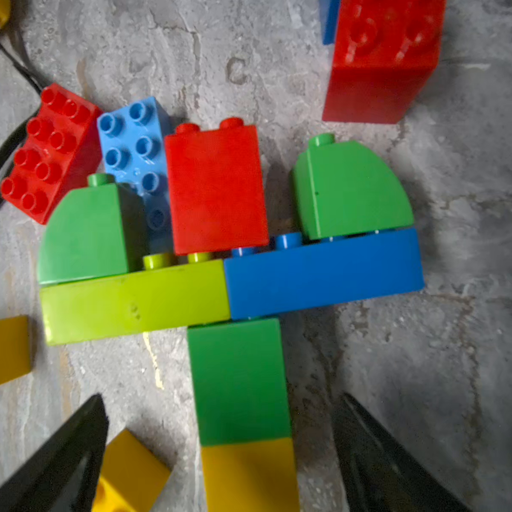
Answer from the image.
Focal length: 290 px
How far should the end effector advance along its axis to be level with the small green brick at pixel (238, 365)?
Close to 0.9 cm.
